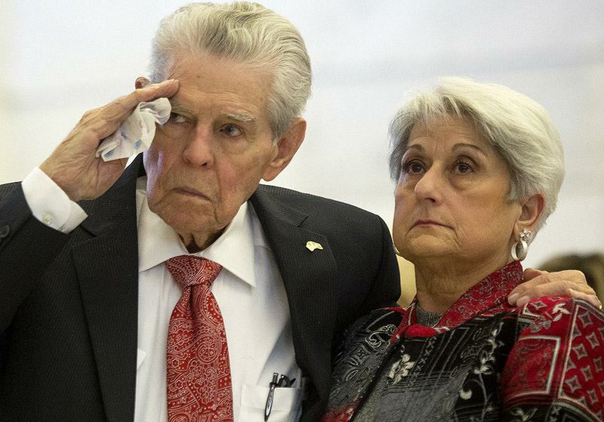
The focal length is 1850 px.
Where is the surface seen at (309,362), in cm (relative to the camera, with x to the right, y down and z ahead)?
(2, 40, 492)

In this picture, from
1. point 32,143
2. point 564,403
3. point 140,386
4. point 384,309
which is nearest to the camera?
point 564,403

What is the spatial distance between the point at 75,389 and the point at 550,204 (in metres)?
1.52

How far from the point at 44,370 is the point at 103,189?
481mm

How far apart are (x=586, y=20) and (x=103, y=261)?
582 cm

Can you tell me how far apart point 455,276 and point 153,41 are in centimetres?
106

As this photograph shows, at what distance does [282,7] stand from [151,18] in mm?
715

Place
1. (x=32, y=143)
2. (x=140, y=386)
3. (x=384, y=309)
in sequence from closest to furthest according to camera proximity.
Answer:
(x=140, y=386) < (x=384, y=309) < (x=32, y=143)

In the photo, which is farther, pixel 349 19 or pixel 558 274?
pixel 349 19

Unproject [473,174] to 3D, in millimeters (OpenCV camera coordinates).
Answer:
(463, -100, 5020)

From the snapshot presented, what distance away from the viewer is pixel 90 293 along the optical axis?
4.62m

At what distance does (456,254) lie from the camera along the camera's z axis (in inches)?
196

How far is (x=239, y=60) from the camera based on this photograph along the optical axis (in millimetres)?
4918

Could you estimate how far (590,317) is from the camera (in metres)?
4.09

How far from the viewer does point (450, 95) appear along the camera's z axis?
5117mm

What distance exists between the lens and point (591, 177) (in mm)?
9969

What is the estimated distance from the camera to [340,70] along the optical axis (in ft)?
32.9

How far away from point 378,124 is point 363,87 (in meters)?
0.21

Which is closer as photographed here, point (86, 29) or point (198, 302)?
point (198, 302)

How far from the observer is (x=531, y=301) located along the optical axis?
441 cm

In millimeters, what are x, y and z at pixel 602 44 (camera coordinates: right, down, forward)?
(1628, -903, 10023)

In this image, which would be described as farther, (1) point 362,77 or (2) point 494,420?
(1) point 362,77

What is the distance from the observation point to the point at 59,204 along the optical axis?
14.1 ft
